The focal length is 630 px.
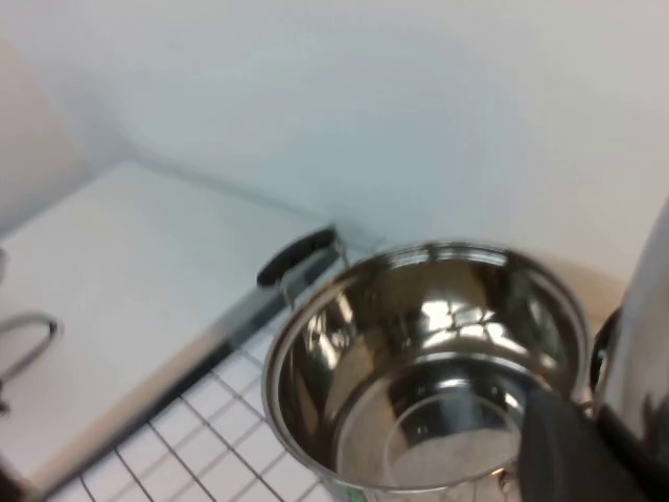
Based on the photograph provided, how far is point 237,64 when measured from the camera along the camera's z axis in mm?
761

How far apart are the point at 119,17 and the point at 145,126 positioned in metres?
0.222

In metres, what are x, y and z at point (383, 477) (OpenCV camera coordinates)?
(0.045, 0.174, 0.523)

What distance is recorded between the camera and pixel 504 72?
485mm

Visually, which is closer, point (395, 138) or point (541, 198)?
point (541, 198)

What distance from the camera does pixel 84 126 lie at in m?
1.314

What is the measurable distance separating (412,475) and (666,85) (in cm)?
34.1

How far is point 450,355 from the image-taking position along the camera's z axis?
580mm

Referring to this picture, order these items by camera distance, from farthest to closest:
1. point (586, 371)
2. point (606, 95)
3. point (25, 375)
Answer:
point (25, 375) → point (606, 95) → point (586, 371)

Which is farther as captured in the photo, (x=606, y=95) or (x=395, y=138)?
(x=395, y=138)

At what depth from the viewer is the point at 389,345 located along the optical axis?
579mm

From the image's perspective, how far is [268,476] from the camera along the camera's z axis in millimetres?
560

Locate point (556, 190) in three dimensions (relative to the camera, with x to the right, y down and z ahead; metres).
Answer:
(0.188, -0.064, 0.522)

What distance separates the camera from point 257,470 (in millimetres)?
569

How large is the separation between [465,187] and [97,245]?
66.0 centimetres

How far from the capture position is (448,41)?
0.504 m

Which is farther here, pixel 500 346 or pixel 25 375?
pixel 25 375

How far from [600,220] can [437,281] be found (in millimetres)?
139

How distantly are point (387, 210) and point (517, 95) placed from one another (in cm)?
26.1

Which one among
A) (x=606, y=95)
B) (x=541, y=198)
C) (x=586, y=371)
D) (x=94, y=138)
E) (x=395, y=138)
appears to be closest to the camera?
(x=586, y=371)

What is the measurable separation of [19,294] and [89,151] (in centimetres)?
51.6

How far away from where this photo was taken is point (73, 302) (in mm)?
902

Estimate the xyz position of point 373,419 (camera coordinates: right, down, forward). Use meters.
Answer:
(0.040, 0.137, 0.566)
